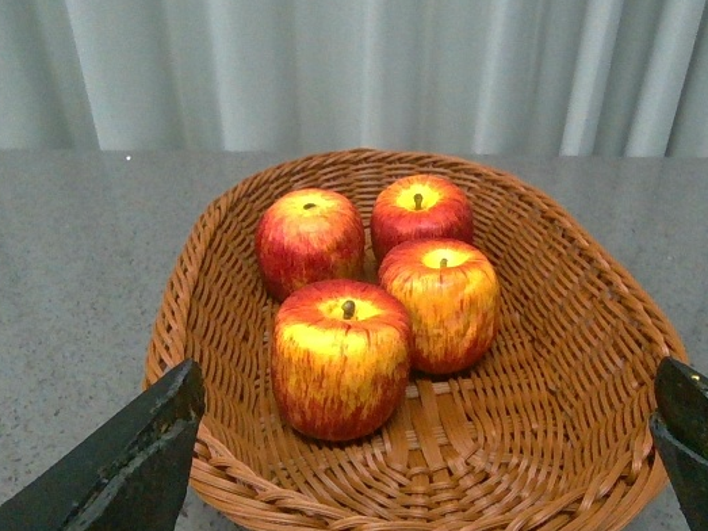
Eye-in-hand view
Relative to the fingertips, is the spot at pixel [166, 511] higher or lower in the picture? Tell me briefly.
In the picture, the spot at pixel [166, 511] appears lower than the fingertips.
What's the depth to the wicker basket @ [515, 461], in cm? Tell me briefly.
24.7 cm or so.
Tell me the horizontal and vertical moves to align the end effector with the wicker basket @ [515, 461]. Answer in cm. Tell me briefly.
Shift it 5.7 cm right and 13.8 cm down.
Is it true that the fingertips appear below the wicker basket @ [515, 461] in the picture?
No.
